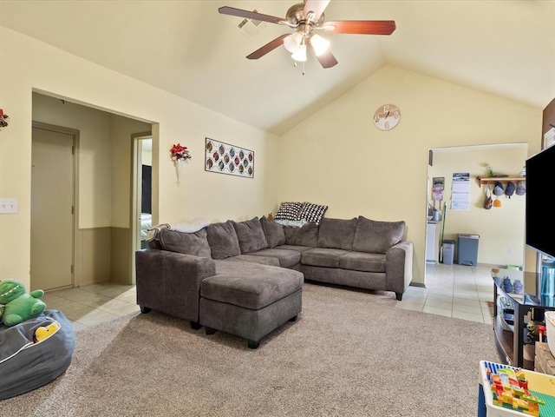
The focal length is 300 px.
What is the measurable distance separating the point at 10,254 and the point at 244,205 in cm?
299

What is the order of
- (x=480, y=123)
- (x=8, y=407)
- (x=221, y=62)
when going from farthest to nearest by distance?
1. (x=480, y=123)
2. (x=221, y=62)
3. (x=8, y=407)

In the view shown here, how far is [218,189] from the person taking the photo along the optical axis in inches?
170

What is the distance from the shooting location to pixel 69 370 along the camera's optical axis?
2072 mm

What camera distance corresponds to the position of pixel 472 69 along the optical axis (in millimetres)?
3475

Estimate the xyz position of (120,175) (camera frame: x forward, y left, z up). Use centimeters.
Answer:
(446, 231, 49)

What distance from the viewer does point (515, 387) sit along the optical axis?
1117 mm

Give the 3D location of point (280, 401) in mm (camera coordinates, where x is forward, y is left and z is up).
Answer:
(1773, -18, -1128)

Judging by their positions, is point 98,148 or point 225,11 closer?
point 225,11

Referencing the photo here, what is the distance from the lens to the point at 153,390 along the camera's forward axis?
1.86 meters

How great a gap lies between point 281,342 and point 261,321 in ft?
0.94

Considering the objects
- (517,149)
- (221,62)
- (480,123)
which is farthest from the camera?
(517,149)

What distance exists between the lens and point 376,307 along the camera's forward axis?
344cm

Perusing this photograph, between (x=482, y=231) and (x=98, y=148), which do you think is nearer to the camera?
(x=98, y=148)

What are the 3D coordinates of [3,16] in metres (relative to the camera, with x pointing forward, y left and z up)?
(2.16, 1.95, 1.37)

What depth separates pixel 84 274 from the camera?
4207 mm

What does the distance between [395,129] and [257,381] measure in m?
4.02

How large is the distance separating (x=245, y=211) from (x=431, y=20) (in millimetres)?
3363

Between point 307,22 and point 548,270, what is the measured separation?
254cm

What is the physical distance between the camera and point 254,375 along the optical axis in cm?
203

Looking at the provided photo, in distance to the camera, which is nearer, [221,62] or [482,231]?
[221,62]

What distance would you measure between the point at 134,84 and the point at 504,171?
653 cm

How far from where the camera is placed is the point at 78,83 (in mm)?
2691
